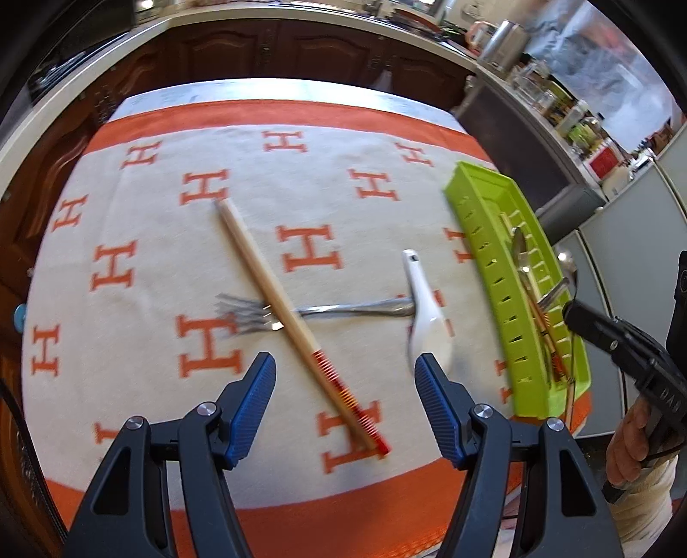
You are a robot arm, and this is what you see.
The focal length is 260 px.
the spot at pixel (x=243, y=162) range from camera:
236 mm
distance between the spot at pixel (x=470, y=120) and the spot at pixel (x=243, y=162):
947 mm
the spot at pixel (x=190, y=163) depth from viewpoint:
221 mm
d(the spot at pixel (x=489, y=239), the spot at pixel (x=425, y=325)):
126 mm
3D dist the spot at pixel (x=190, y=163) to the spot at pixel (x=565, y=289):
447 mm
